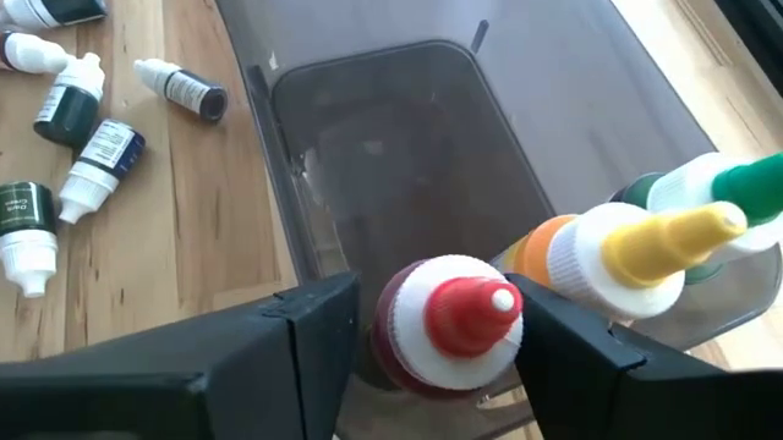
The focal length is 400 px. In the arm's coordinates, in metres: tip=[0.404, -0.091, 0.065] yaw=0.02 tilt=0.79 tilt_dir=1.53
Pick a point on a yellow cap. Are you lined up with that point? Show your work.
Yellow cap: at (664, 245)
Where the gripper would land if it went straight down: (436, 287)
Offset right in the picture ≈ 0.042 m
Offset up in the picture ≈ 0.001 m
Picture right, in the arm's axes = (cos(yaw), sin(yaw)) = (cos(0.02), sin(0.02)) = (1.000, 0.020)
Picture up, in the arm's axes = (-sin(yaw), cos(yaw)) = (-0.020, 1.000)
Move = offset right × picture right + offset up × picture up = 0.042 × (1.000, 0.020) + 0.001 × (-0.020, 1.000) = (0.042, 0.002) m
New position = tip + move = (0.404, -0.091) + (0.042, 0.002) = (0.446, -0.089) m
Distance to move = √(0.042² + 0.002²) = 0.042 m
Lined up (within 0.02 m)? 0.042 ≥ 0.02, so no
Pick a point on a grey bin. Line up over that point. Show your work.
Grey bin: at (463, 116)
Where the gripper would land if it went straight down: (436, 287)
Offset right in the picture ≈ 0.028 m
Offset up in the picture ≈ 0.112 m
Picture right, in the arm's axes = (cos(yaw), sin(yaw)) = (cos(0.02), sin(0.02)) = (1.000, 0.020)
Picture up, in the arm's axes = (-sin(yaw), cos(yaw)) = (-0.020, 1.000)
Move = offset right × picture right + offset up × picture up = 0.028 × (1.000, 0.020) + 0.112 × (-0.020, 1.000) = (0.026, 0.113) m
New position = tip + move = (0.404, -0.091) + (0.026, 0.113) = (0.430, 0.022) m
Distance to move = √(0.026² + 0.113²) = 0.116 m
Lined up before the move (within 0.02 m)? 0.116 ≥ 0.02, so no
